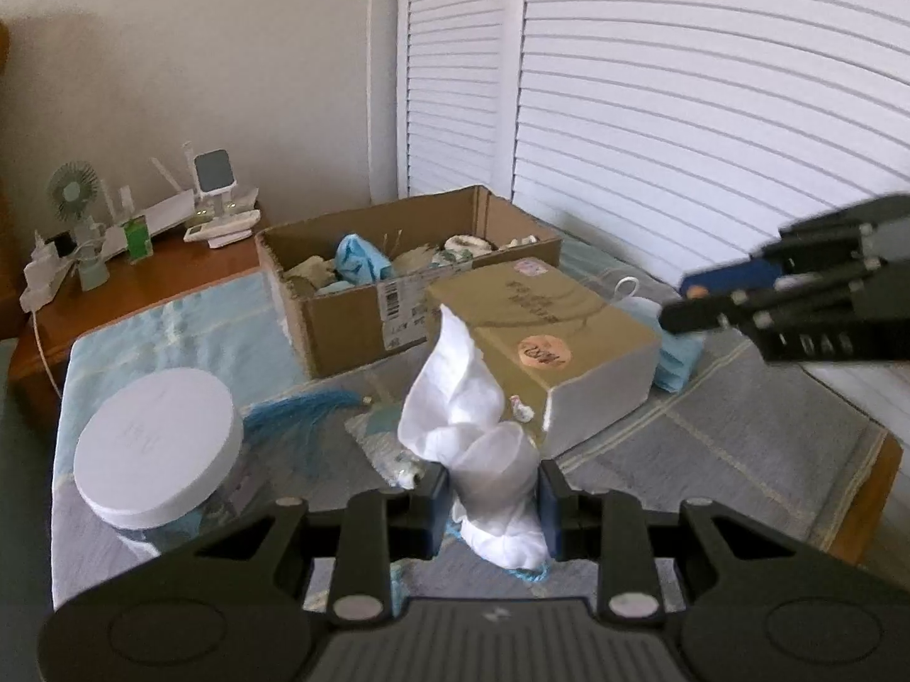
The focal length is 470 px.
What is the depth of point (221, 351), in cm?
34.1
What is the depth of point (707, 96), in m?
0.35
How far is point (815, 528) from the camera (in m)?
0.22
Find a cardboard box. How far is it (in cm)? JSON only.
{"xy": [572, 363], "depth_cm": 25.3}
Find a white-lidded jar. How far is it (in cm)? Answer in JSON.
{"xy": [156, 453], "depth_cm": 17.1}
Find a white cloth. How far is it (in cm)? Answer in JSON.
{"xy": [450, 423], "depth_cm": 14.8}
